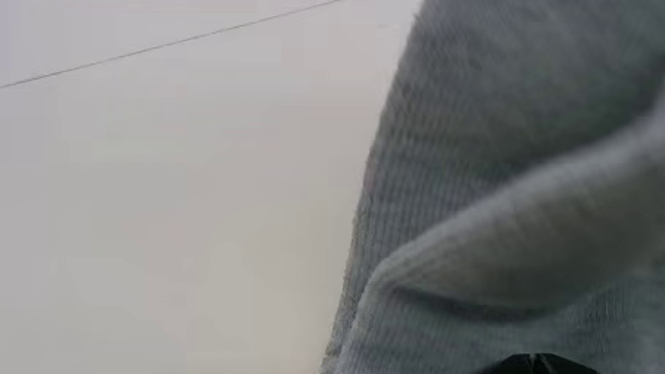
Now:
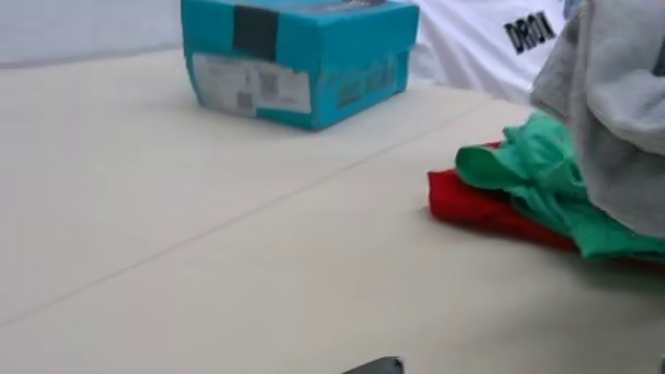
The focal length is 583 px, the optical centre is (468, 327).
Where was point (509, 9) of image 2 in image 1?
out of view
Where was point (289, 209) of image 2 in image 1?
[277, 35]
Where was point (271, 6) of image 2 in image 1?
out of view
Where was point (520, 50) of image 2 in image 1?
out of view
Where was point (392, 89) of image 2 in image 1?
out of view
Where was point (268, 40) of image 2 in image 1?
out of view
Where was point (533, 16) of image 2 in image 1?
out of view
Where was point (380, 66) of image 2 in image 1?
out of view
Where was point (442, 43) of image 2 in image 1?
out of view
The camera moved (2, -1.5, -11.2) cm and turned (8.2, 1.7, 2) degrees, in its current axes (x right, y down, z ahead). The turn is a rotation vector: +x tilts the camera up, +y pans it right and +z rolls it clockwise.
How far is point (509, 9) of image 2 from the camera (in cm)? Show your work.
In image 1: out of view, so can't triangulate
Estimated depth ≈ 92.7 cm
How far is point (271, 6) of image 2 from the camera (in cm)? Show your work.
In image 1: out of view, so can't triangulate
Estimated depth ≈ 50.2 cm
